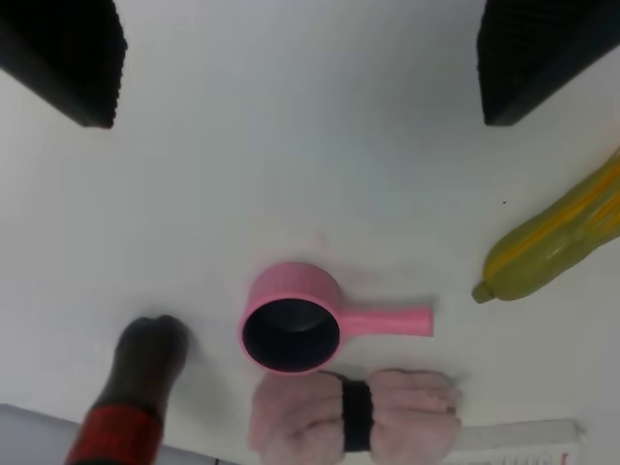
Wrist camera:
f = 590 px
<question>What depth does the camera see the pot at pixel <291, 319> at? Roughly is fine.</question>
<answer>About 545mm.</answer>
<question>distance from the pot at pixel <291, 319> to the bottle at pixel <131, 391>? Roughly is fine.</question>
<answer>Roughly 153mm in a straight line.</answer>
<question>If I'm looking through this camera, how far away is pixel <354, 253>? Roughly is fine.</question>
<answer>Its depth is about 509mm.</answer>
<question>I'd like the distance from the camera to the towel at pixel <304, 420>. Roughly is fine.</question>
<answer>Roughly 519mm from the viewpoint.</answer>
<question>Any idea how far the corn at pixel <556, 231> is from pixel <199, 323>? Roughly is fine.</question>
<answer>roughly 321mm</answer>
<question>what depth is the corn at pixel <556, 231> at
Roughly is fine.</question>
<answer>450mm, roughly.</answer>
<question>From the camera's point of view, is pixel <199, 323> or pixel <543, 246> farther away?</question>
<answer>Pixel <199, 323> sits farther back.</answer>
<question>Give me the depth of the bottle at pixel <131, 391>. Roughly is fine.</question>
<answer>465mm from the camera.</answer>
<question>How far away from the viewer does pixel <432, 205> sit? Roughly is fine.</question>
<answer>Somewhere near 481mm.</answer>
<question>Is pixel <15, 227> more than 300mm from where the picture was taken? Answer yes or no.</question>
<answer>yes</answer>
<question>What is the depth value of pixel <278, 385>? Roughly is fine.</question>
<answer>Its depth is about 550mm.</answer>
